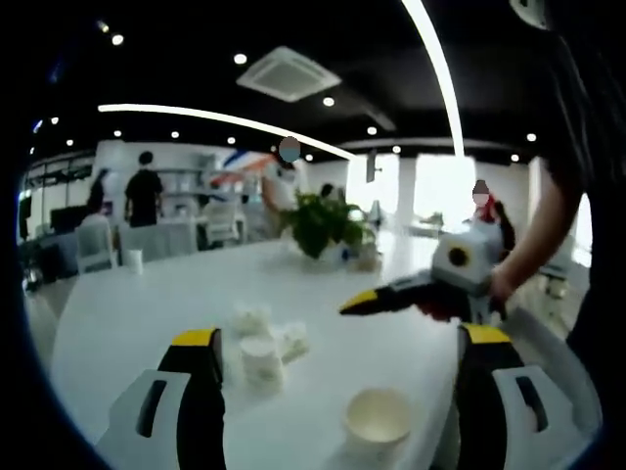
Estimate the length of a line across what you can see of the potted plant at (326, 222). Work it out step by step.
Actual size ≈ 28.4 cm
Edge pixels: (296, 243), (354, 204)
Size in the image = √((354 − 296)² + (243 − 204)²) = 70 px
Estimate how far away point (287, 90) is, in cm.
209.7
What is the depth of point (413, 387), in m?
0.263
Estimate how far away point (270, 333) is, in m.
0.308
